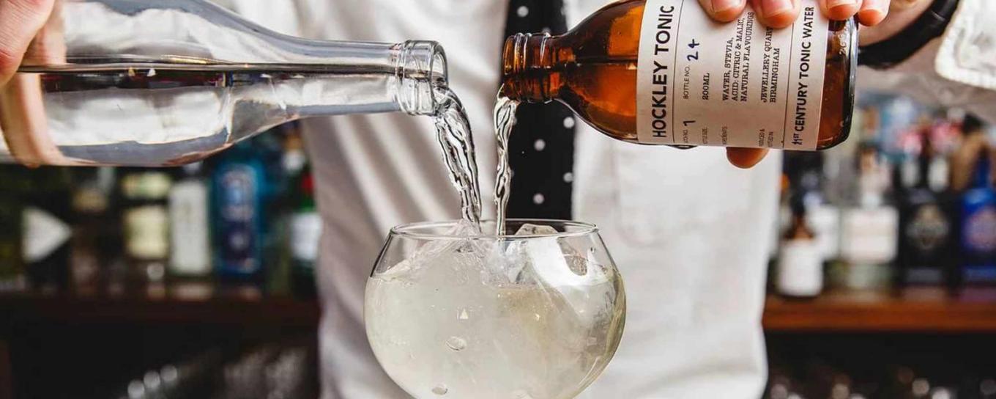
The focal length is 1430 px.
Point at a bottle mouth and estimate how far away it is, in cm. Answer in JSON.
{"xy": [420, 75], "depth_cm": 58.9}
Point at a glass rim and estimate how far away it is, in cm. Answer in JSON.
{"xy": [544, 221], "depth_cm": 60.4}
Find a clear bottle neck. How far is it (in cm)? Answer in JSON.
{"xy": [368, 79], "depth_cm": 59.8}
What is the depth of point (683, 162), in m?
0.79
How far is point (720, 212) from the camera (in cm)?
80.9
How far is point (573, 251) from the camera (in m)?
0.57
